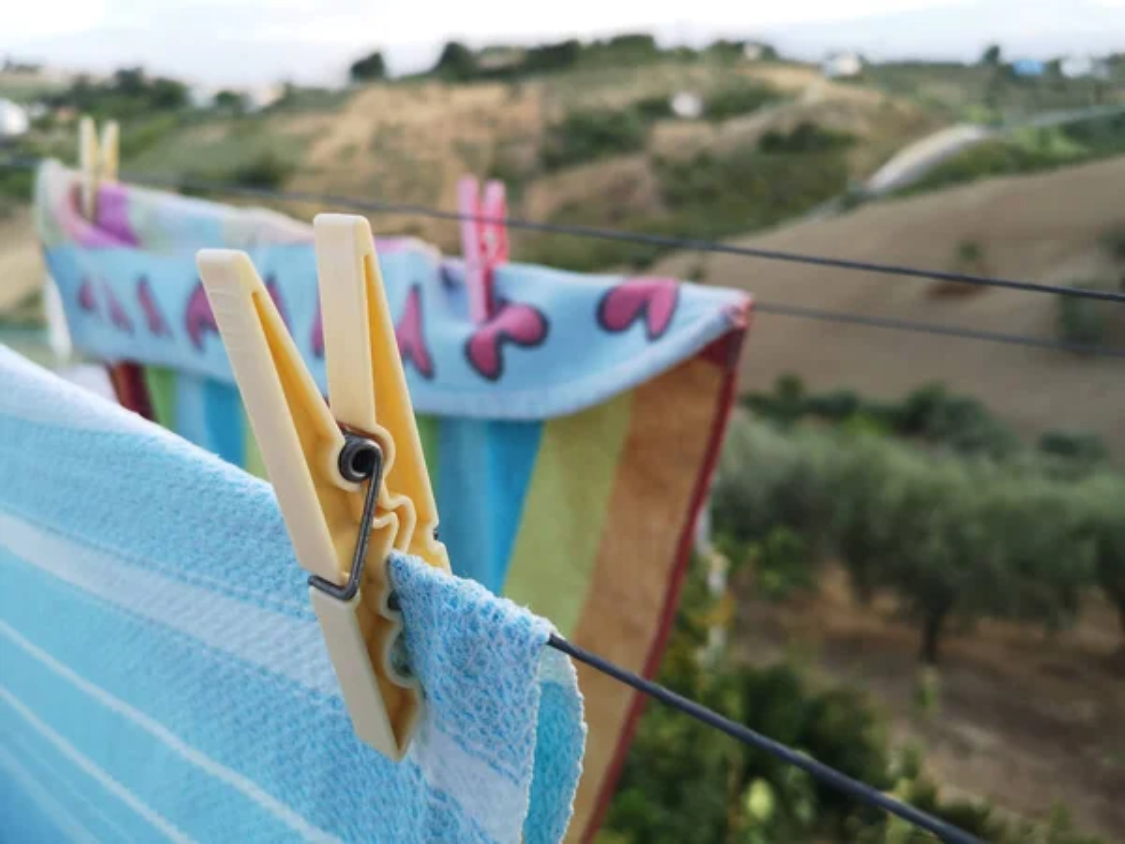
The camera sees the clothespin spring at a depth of 22.1 centimetres.
